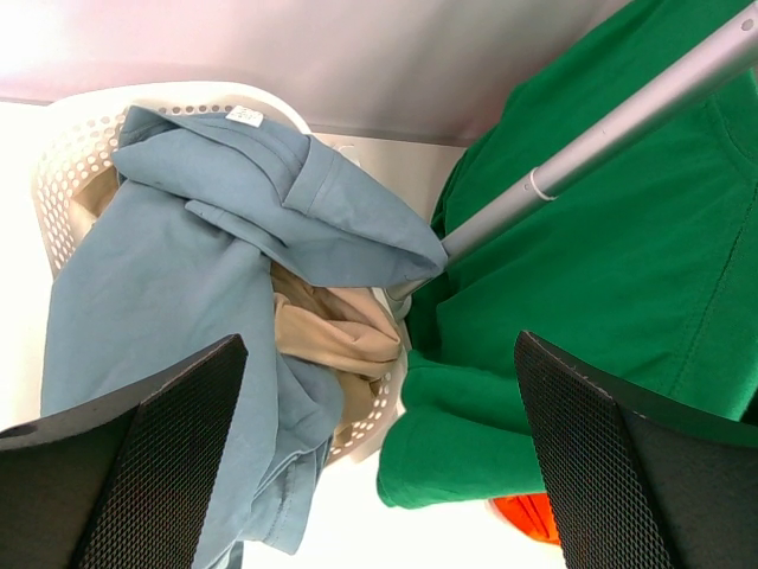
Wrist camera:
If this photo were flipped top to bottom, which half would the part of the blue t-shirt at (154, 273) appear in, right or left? left
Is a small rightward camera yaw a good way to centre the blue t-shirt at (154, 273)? no
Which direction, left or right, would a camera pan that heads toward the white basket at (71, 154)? left
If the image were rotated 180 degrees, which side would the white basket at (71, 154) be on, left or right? right
